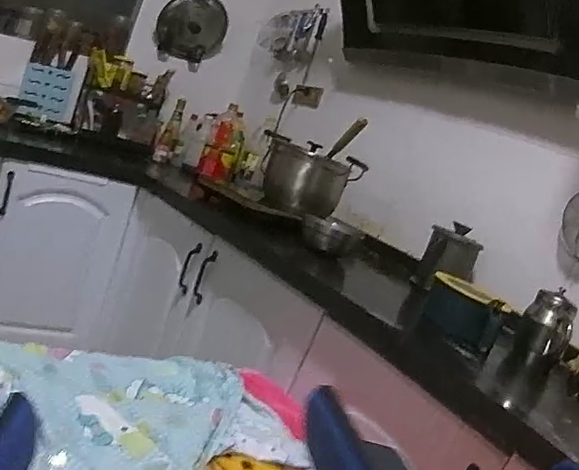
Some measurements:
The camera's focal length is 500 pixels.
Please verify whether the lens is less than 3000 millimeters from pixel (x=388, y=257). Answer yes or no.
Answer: yes
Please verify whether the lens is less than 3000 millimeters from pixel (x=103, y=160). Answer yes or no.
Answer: yes
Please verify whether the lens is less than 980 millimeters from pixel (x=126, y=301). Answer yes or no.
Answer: no
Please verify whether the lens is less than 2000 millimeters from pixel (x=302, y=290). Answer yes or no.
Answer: yes
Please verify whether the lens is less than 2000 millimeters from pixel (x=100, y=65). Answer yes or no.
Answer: yes
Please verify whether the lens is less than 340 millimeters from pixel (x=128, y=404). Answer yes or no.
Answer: no
